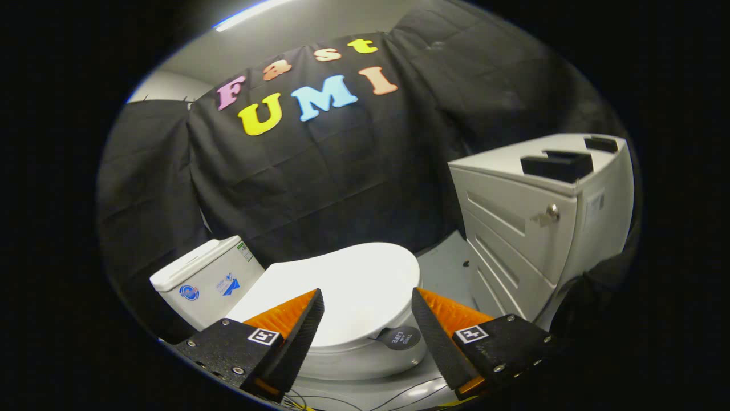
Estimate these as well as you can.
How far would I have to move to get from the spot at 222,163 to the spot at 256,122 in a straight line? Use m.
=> 0.364 m
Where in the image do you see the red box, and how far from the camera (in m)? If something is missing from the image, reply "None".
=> None
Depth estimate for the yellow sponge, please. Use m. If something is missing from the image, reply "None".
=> None
